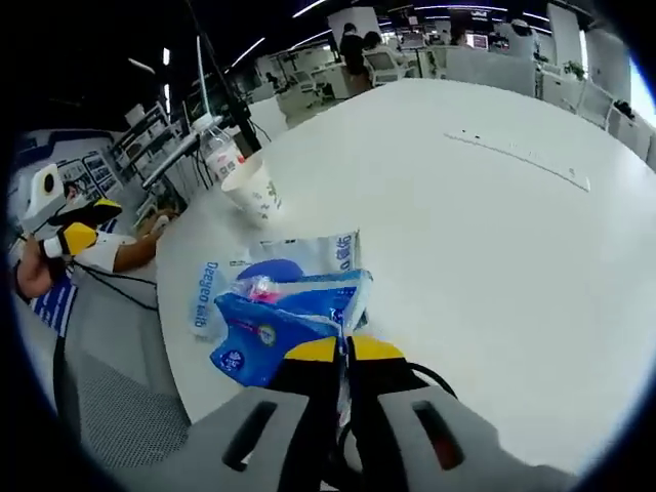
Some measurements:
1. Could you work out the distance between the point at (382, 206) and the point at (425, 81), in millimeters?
Around 839mm, point to point.
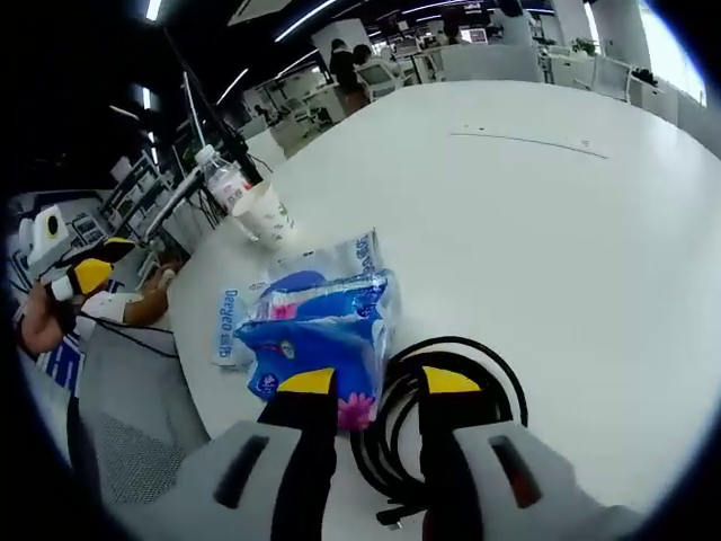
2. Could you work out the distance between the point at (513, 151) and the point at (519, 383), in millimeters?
Around 312mm, point to point.
